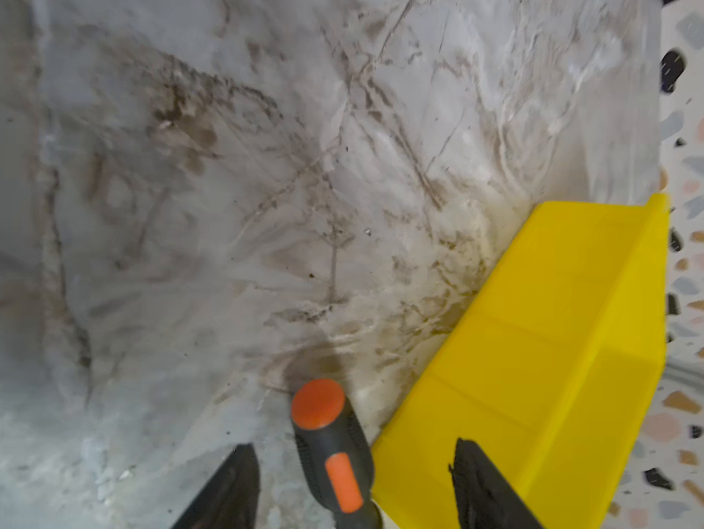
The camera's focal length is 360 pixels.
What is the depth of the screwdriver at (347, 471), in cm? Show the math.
True size ≈ 2.9 cm
Edges: (307, 484), (373, 464)
Size in the image = √((373 - 307)² + (484 - 464)²) = 69 px
Distance = focal length × true size / size in the image = 360 × 2.9 / 69 = 15.1 cm
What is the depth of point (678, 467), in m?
0.638
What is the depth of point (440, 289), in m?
0.217
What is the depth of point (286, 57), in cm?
13.3
